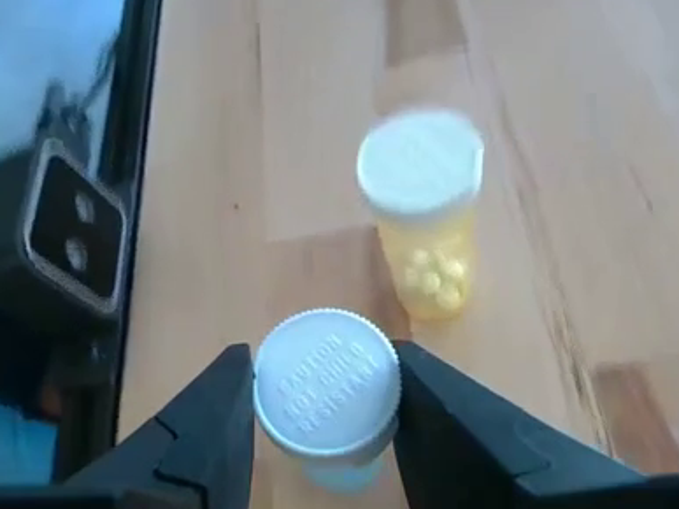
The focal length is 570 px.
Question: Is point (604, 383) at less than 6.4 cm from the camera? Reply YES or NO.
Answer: NO

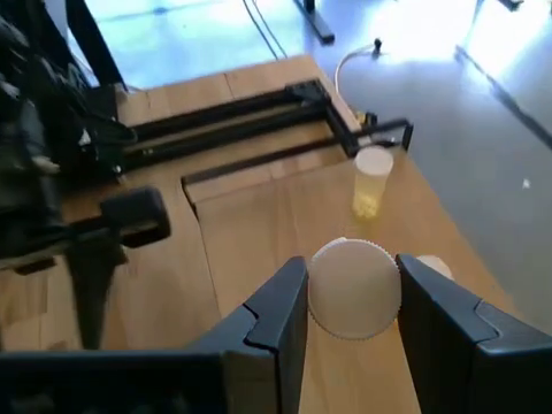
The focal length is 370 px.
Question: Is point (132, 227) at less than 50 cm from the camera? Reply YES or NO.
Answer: YES

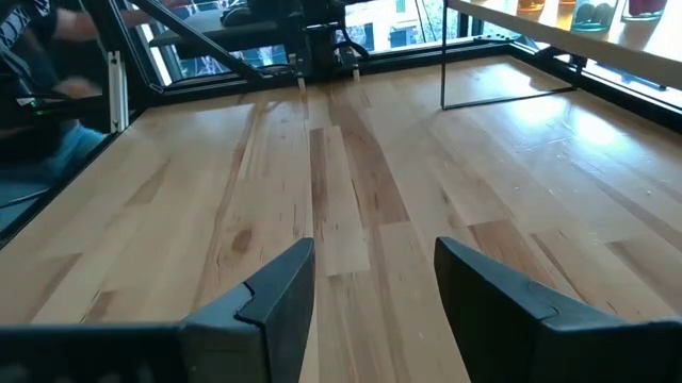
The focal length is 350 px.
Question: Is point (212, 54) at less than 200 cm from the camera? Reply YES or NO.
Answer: YES

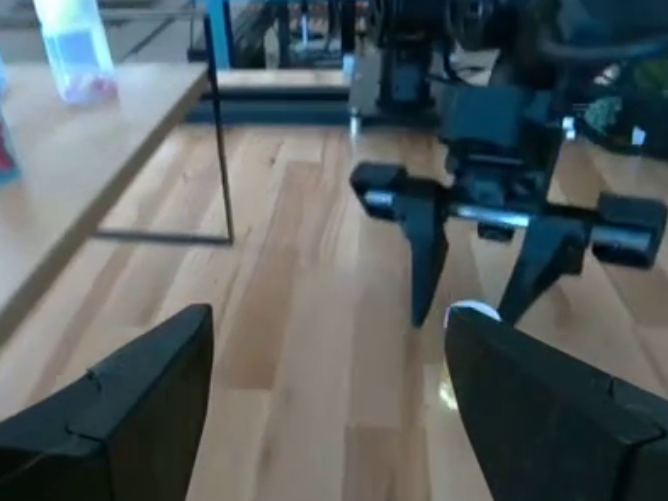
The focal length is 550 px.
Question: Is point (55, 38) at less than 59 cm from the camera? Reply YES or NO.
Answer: YES

